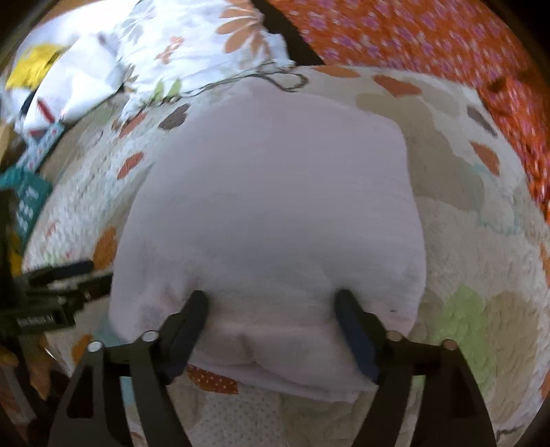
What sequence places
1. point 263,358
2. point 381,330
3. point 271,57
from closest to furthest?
point 381,330
point 263,358
point 271,57

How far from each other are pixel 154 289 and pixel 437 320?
0.18m

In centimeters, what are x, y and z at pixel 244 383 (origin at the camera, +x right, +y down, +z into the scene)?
(-1.6, 8.6, 10.1)

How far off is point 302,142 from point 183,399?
0.19 m

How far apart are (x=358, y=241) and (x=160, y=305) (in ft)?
0.37

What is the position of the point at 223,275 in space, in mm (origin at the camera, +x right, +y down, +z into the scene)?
(-24, 20, 103)

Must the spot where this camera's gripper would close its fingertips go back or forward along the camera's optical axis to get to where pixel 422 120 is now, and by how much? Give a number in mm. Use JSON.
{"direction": "forward", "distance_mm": 57}

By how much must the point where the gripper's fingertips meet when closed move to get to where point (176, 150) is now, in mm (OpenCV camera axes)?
(-73, -101, 9)

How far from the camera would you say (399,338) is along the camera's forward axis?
64mm

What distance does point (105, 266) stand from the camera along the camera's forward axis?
0.572 feet

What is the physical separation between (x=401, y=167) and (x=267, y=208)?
0.336 feet

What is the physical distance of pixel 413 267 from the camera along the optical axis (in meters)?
0.09

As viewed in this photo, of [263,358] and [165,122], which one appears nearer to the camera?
[263,358]

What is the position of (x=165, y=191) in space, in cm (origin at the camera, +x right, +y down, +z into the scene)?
(-6.7, -2.9, 12.1)

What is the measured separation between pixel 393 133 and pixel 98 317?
1.067ft

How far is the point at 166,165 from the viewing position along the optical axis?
5.26 inches

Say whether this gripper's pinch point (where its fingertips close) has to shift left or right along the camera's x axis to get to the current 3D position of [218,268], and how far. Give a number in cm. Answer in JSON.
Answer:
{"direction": "left", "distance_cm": 2.8}

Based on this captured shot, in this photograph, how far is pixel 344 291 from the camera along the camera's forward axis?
9.5 cm

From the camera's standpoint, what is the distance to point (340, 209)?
4.14 inches

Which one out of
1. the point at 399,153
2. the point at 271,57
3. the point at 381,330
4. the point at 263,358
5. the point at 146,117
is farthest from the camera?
the point at 146,117

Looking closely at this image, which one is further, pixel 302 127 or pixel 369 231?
pixel 302 127

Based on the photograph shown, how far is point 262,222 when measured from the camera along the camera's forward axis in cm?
10.6

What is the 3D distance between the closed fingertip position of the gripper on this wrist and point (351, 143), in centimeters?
11.7

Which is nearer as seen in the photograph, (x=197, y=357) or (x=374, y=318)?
(x=374, y=318)

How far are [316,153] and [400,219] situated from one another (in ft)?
0.21

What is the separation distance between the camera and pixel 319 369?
85 mm

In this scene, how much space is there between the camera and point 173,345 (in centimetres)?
6.4
